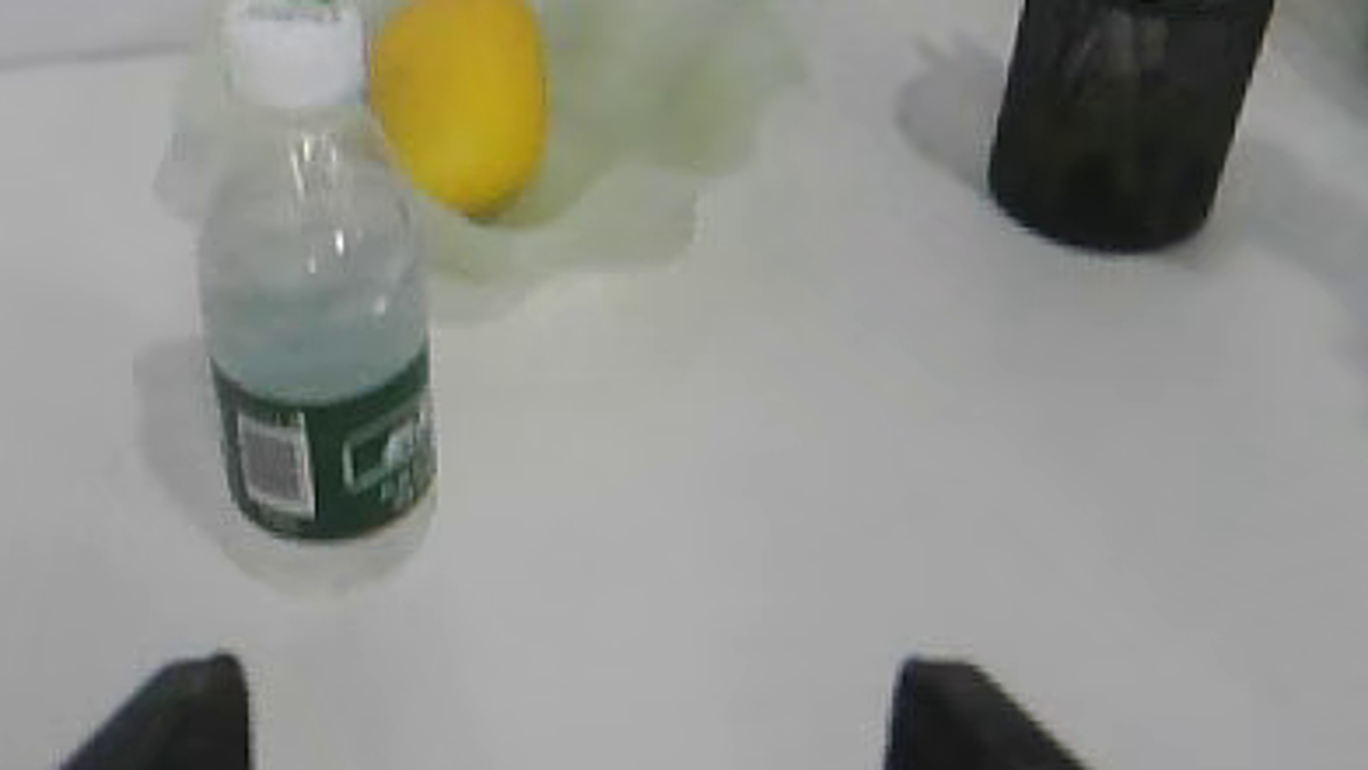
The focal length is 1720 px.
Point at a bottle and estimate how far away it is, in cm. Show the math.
Position in the image: (309, 271)
Endpoints: (200, 287), (420, 276)
Apparent span = √((420 - 200)² + (287 - 276)²) = 220 px
Actual span ≈ 5.6 cm
Distance = focal length × actual span / apparent span = 1720 × 5.6 / 220 = 43.8 cm
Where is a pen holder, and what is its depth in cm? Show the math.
Position in the image: (1128, 78)
Endpoints: (1015, 49), (1245, 94)
Apparent span = √((1245 - 1015)² + (94 - 49)²) = 234 px
Actual span ≈ 7.5 cm
Distance = focal length × actual span / apparent span = 1720 × 7.5 / 234 = 55.1 cm
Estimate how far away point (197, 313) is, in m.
0.585
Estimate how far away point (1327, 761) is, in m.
0.446
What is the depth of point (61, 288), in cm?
59.5
